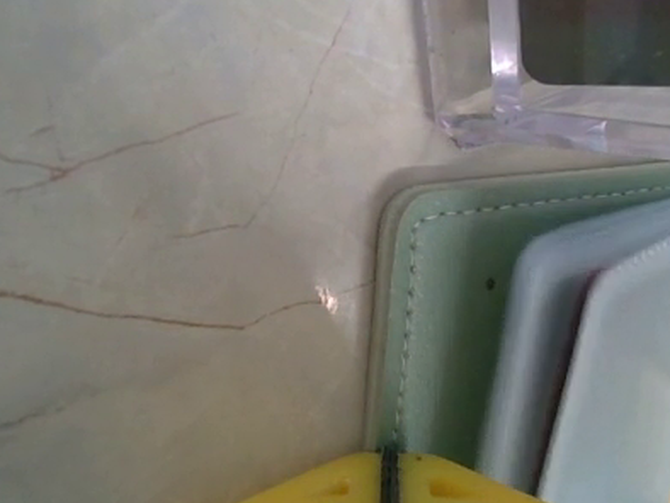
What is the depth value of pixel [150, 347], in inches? About 2.8 in.
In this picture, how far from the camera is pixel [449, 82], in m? About 0.078 m.
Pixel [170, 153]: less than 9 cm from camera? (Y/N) Y.
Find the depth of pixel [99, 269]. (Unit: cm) About 6.6 cm.
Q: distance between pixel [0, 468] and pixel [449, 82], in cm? About 6.3 cm.
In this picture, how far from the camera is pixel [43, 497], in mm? About 72 mm.
